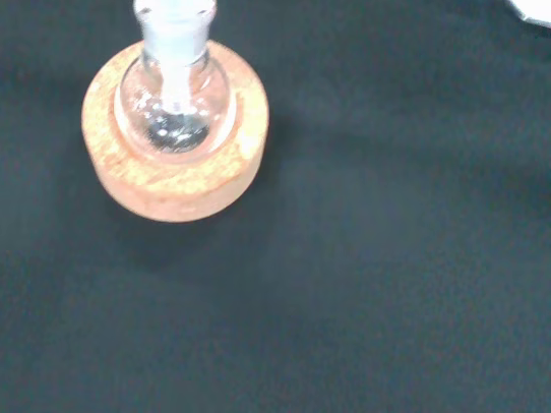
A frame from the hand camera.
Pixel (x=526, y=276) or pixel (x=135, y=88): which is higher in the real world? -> It's pixel (x=135, y=88).
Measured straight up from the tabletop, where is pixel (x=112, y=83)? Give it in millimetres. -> It's 29mm up.
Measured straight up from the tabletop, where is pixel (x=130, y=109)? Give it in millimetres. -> It's 37mm up.
